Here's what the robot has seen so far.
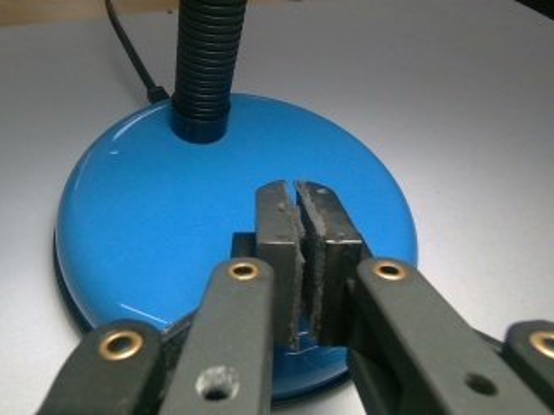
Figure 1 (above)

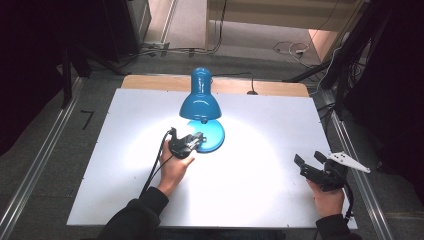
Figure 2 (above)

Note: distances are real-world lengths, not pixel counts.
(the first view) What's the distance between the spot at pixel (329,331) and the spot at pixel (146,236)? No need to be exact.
Around 3 inches.
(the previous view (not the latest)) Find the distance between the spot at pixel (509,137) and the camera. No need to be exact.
Around 10 inches.
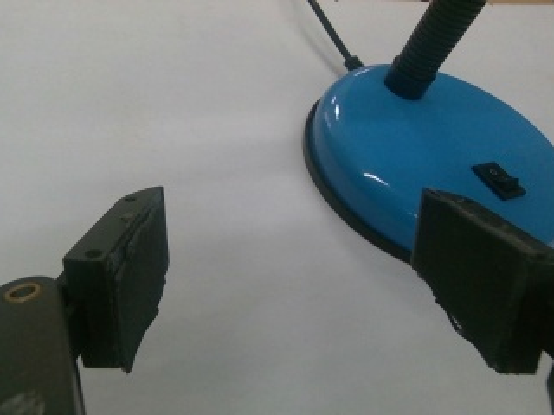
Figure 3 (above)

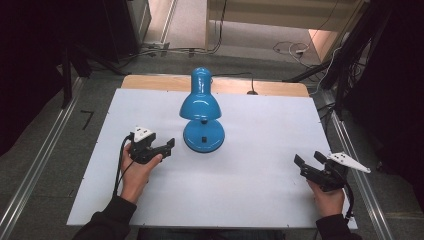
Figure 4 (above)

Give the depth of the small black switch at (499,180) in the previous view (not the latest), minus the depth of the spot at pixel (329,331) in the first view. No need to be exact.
4 inches.
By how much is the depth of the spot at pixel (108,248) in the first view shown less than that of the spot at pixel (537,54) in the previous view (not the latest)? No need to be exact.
10 inches.
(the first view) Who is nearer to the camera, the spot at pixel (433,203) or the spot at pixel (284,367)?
The spot at pixel (284,367).
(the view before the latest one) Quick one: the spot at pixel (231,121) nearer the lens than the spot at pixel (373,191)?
No.
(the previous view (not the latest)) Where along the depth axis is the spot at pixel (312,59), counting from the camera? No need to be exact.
Around 11 inches.
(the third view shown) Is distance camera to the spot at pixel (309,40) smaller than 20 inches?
Yes.
